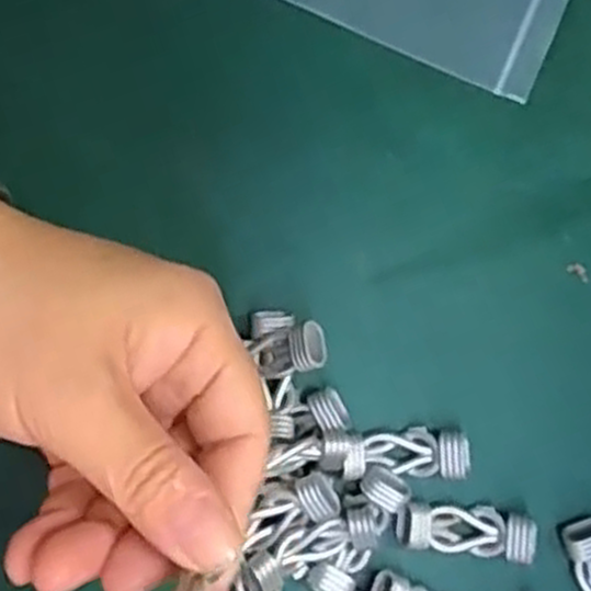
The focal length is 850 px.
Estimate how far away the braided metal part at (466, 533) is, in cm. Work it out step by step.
Opposite edges: (396, 522), (537, 539)
Real span: about 4.7 cm
Span in the image = sqrt((537 - 396)^2 + (539 - 522)^2) = 142 px
Distance = focal length * real span / span in the image = 850 * 4.7 / 142 = 28.1 cm
